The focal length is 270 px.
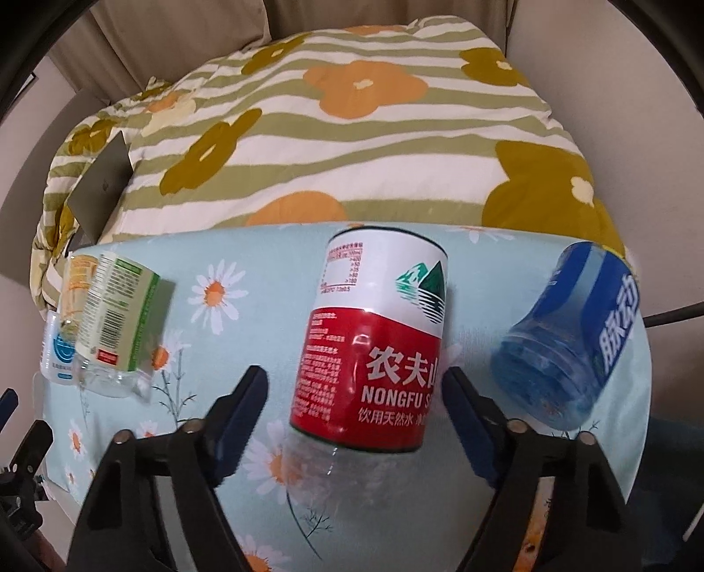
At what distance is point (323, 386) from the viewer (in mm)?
98

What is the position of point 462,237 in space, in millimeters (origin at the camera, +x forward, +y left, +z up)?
(168, -74, 41)

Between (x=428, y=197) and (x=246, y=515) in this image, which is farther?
(x=428, y=197)

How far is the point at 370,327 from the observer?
99 mm

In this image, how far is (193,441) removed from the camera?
0.201 feet

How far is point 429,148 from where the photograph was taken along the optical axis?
12.14 inches

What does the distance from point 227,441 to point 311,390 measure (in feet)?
0.129

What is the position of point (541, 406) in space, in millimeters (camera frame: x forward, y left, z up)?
(109, -99, -56)

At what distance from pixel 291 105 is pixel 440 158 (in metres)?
0.369

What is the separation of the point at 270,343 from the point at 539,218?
29.3cm

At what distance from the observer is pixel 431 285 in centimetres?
10.9

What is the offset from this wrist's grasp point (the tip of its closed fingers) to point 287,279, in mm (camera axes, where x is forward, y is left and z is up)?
(46, 44, 49)

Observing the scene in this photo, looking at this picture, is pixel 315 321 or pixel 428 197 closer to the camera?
pixel 315 321

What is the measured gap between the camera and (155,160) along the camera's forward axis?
562mm

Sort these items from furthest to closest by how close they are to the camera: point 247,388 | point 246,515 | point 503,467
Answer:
point 246,515, point 247,388, point 503,467

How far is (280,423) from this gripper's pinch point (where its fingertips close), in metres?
0.064

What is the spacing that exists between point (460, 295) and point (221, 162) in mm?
520

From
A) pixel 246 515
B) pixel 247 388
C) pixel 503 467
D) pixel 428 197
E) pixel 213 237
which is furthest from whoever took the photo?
pixel 428 197

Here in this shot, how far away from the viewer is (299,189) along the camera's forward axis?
35.3 centimetres

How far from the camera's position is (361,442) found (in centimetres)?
8.9

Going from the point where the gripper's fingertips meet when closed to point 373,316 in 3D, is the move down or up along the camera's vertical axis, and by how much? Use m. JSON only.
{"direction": "up", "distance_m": 0.030}

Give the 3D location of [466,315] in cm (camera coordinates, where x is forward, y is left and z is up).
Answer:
(15.3, -6.9, -1.0)

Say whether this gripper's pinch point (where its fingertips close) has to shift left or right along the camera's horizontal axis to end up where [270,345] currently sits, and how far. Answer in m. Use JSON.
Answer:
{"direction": "left", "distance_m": 0.053}

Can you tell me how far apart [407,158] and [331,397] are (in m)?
0.316

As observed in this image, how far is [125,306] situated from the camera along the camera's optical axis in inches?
5.76

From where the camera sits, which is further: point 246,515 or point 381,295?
point 246,515

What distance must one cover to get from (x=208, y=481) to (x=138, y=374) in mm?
192
